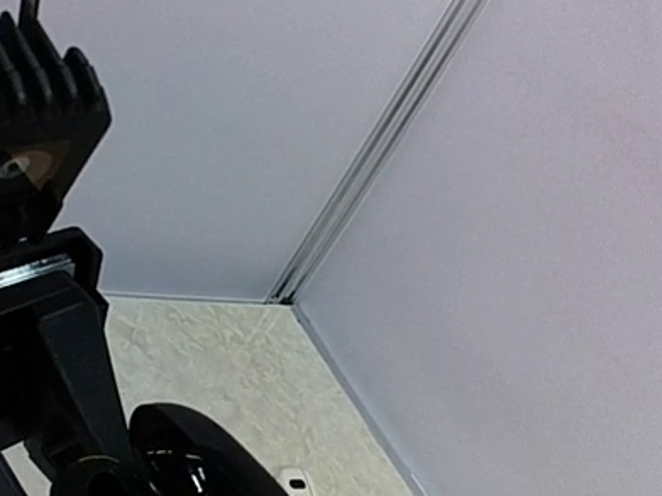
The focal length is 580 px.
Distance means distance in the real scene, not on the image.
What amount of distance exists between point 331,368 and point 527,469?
0.33 m

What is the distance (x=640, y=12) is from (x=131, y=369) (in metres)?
0.72

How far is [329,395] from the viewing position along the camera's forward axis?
30.68 inches

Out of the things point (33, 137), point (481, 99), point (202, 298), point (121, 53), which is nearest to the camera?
point (33, 137)

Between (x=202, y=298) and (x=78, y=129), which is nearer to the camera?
(x=78, y=129)

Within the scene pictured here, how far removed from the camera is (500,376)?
0.68 meters

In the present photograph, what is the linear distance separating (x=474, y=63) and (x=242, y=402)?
1.755ft

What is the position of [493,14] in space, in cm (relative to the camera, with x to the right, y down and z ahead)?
(22.7, -31.5, 72.6)

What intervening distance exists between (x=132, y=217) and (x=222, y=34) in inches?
10.21

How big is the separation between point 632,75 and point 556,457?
1.465ft

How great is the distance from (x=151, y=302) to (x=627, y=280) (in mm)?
584

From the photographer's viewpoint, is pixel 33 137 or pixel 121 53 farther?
pixel 121 53

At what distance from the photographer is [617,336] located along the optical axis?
0.58 metres

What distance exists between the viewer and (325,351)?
864 millimetres

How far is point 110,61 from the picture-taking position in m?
0.55

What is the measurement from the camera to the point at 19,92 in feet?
0.27

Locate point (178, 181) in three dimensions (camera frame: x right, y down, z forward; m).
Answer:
(-0.192, -0.084, 0.710)

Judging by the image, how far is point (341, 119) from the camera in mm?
789

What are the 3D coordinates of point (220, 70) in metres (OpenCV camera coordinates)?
(-0.124, -0.205, 0.636)

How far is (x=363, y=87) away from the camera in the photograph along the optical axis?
0.77m

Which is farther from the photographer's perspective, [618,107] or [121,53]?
[618,107]

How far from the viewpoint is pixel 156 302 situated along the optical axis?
73.9cm

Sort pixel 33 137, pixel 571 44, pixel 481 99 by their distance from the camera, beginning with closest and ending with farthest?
pixel 33 137 < pixel 571 44 < pixel 481 99
